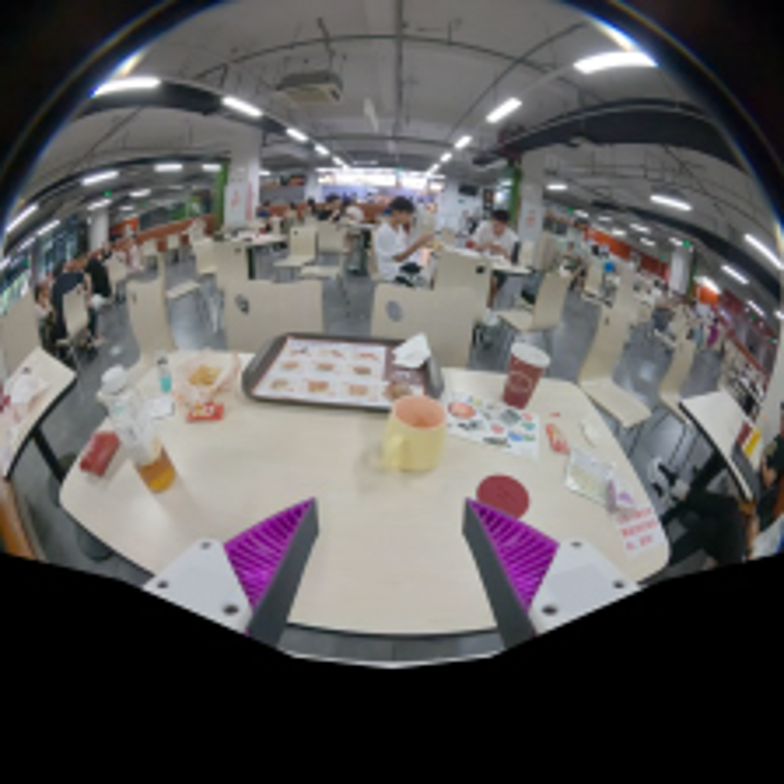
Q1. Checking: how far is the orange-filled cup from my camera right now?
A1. ~431 millimeters

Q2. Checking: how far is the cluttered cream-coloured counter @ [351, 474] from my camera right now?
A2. ~461 millimeters

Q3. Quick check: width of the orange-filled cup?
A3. ~82 millimeters

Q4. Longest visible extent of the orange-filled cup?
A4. ~117 millimeters

